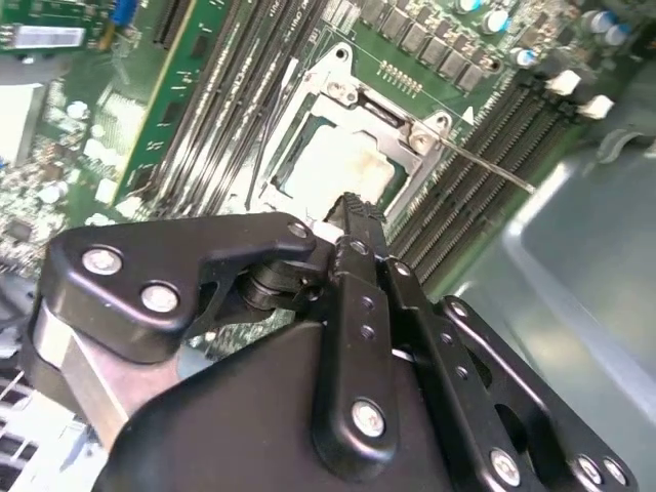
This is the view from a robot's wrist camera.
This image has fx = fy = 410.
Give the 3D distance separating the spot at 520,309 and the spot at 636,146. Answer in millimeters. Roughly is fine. Close to 85 millimeters.
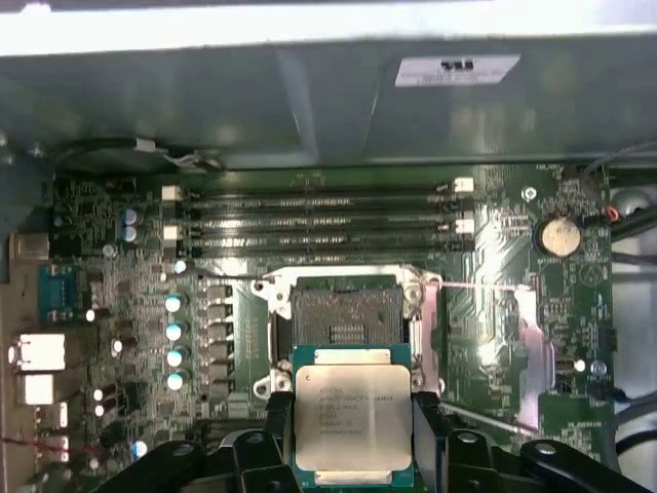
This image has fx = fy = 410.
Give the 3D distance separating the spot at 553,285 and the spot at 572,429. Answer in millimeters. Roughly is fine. Close to 79 millimeters.
